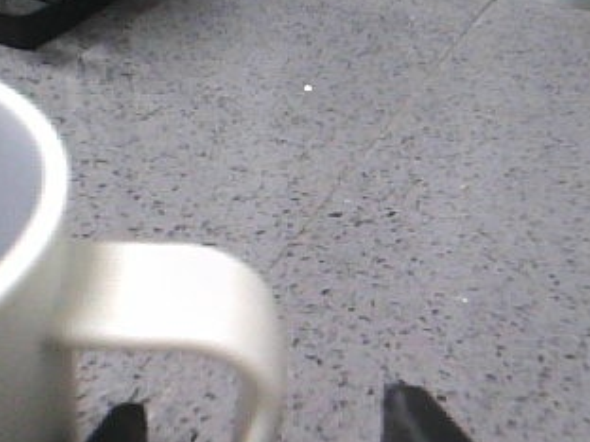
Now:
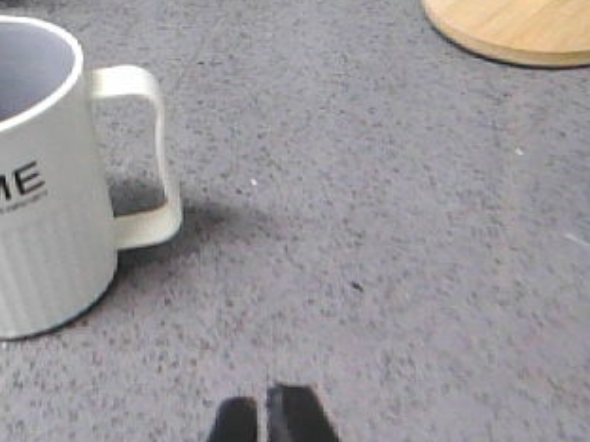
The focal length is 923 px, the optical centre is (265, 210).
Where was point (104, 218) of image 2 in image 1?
out of view
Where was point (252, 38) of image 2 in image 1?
[429, 186]
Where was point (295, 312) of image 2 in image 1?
out of view
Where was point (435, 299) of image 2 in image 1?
out of view
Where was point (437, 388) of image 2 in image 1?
out of view
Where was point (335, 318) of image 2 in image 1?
out of view
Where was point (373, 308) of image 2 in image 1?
out of view
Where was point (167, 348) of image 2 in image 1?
out of view
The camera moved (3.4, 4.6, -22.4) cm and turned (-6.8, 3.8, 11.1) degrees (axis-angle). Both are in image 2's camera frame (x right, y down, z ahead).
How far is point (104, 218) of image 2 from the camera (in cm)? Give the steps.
Match in image 1: out of view, so can't triangulate
Estimated depth ≈ 34.8 cm
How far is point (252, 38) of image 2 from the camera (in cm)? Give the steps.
Match in image 1: (429, 186)
Lens distortion: small
With the camera's turn undone = (429, 186) rotated by (6.8, -3.8, -11.1) degrees = (350, 51)
Parallax in x = 350 - 252 = 98 px
Pixels from centre = 350 - 265 = 85 px
Depth = (focal length · move right - pixels from centre · move ahead) / parallax = (923 · 3.4 - 85 · (-22.4)) / 98 = (3138.2 - (-1904)) / 98 = 5042.2 / 98 = 51.5 cm
